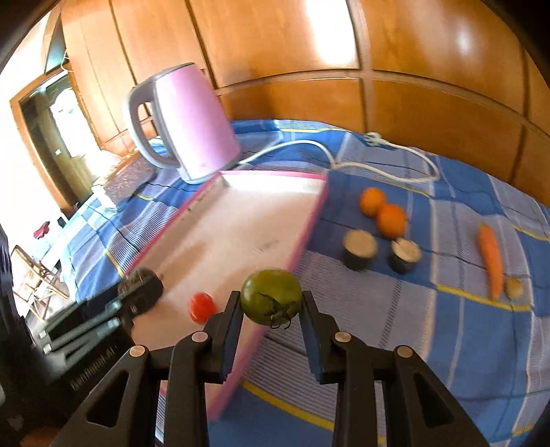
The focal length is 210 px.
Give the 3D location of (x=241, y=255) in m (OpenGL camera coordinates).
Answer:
(-0.033, -0.018, -0.240)

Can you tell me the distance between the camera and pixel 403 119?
0.32 m

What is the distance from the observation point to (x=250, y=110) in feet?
1.55

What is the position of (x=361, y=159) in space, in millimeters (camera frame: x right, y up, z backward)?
(163, 143, -332)

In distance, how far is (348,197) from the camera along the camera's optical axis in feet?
0.90

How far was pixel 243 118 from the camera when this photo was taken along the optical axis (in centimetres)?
50.2

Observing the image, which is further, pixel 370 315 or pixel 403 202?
pixel 403 202

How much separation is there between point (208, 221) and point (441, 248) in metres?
0.31

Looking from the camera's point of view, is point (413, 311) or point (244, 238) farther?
point (244, 238)

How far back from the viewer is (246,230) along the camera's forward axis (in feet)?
0.88

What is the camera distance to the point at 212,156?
1.206 feet

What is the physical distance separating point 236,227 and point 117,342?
0.704 feet

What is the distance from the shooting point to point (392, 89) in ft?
0.93

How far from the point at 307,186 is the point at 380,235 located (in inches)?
4.69

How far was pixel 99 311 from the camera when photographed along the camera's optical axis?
0.13 m

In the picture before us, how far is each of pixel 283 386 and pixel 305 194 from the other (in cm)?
23.8

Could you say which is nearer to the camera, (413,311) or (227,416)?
(227,416)

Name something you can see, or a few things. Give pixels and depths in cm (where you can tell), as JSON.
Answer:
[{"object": "green tomato", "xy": [271, 296], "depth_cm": 10.0}, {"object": "small red fruit", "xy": [202, 306], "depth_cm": 17.9}, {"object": "carrot", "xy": [489, 258]}]
